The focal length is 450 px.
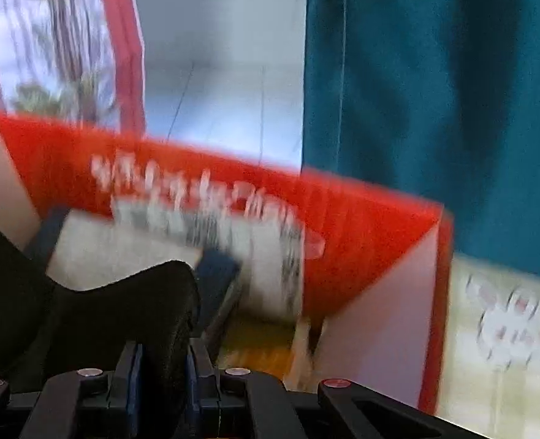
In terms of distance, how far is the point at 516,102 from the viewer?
295 millimetres

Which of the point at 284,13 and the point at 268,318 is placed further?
the point at 284,13

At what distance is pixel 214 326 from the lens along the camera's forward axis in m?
0.24

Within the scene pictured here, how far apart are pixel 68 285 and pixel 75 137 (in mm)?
92

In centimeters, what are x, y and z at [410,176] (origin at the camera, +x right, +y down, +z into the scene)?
(12.4, -3.8, 38.7)

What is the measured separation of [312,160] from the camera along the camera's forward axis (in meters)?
0.40

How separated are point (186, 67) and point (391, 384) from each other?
1913 mm

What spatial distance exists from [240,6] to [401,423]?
1.92m

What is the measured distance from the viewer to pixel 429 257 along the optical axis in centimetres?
20.9

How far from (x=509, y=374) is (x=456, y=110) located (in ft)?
0.65

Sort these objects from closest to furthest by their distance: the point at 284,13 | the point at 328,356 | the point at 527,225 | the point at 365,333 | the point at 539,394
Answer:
the point at 365,333 < the point at 328,356 < the point at 539,394 < the point at 527,225 < the point at 284,13

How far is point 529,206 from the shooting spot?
340mm

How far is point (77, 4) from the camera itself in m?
0.72

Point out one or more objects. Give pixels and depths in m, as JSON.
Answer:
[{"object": "box", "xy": [374, 214], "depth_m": 0.229}]

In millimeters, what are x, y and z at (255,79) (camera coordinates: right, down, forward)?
(-41, -570, 1820)

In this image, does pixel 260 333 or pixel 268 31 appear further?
pixel 268 31

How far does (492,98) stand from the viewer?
1.004 ft

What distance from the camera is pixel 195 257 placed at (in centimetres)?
24.8
